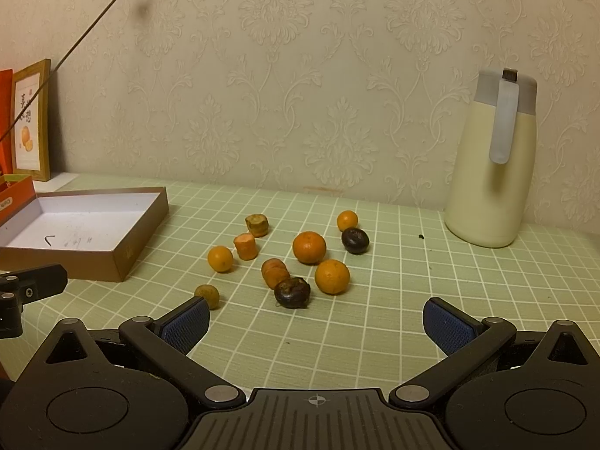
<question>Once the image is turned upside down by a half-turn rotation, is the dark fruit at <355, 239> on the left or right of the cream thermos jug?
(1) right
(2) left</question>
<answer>1</answer>
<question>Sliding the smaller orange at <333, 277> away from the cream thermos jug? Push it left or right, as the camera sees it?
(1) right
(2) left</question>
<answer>2</answer>
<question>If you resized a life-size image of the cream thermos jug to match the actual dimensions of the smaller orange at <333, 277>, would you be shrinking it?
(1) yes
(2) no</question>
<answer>1</answer>
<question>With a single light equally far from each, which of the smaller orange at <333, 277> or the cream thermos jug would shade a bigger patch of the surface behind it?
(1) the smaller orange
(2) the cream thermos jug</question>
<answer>2</answer>
